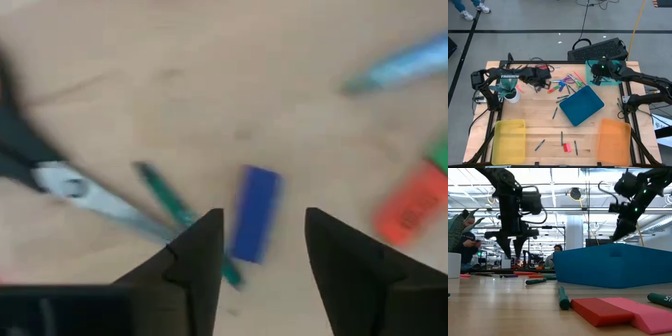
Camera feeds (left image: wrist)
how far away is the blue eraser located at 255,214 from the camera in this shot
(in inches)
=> Approx. 6.3in
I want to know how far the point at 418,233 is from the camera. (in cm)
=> Approx. 16.1cm
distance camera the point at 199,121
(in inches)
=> Approx. 6.6in
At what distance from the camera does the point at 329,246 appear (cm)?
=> Approx. 8.3cm
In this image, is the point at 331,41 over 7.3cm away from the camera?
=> Yep
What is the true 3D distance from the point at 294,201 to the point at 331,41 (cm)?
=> Approx. 8.9cm
